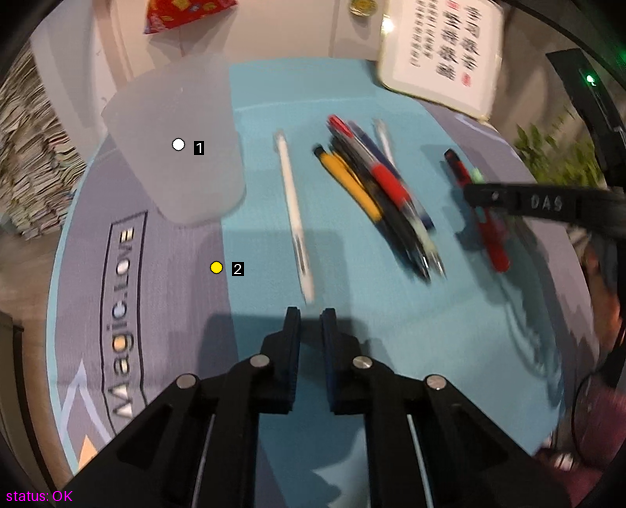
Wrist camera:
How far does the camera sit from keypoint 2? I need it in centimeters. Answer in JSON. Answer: {"result_cm": 13.8}
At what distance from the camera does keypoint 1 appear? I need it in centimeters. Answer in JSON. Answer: {"result_cm": 9.2}
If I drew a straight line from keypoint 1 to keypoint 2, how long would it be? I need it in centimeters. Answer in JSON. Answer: {"result_cm": 7.6}
